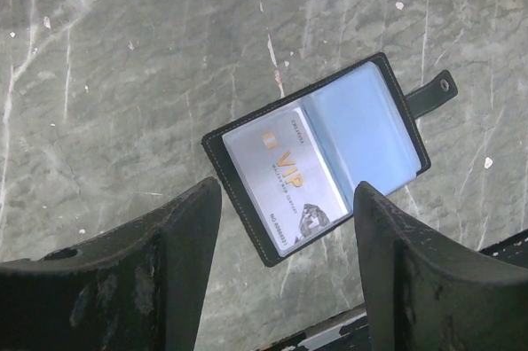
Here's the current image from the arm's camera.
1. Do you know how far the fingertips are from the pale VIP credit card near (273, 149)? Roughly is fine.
121 millimeters
